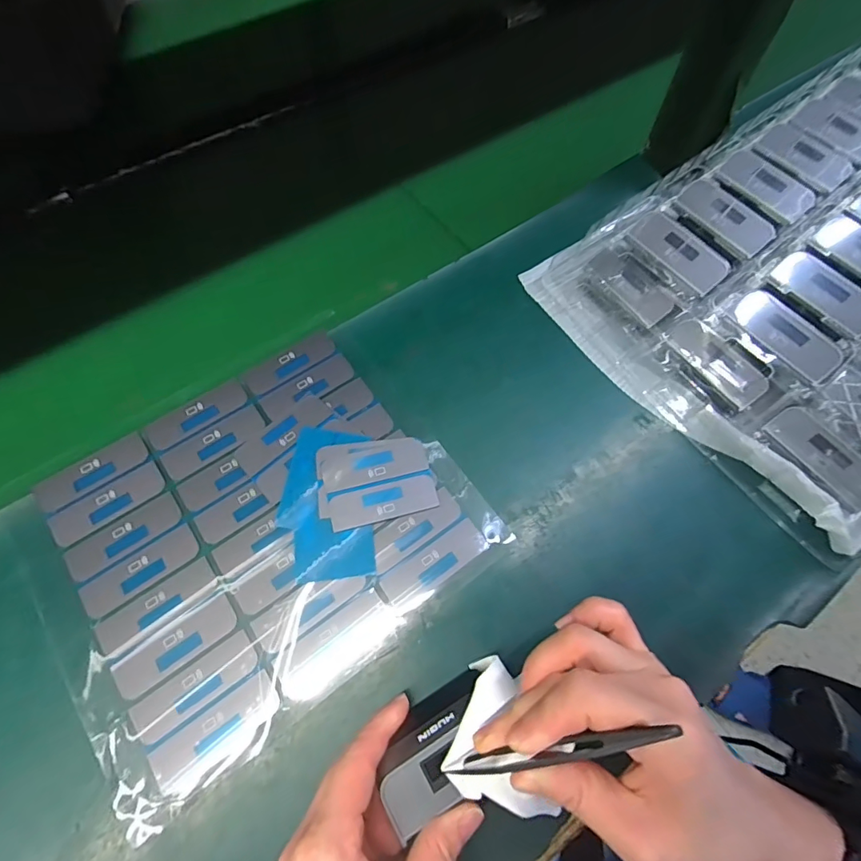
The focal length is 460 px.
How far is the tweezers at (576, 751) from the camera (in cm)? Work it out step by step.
Edges: (443, 770), (681, 734)
Real size parallel to the image plane ≈ 9.9 cm
Size in the image = √((681 - 443)² + (770 - 734)²) = 241 px
Distance = focal length × real size / size in the image = 460 × 9.9 / 241 = 18.9 cm
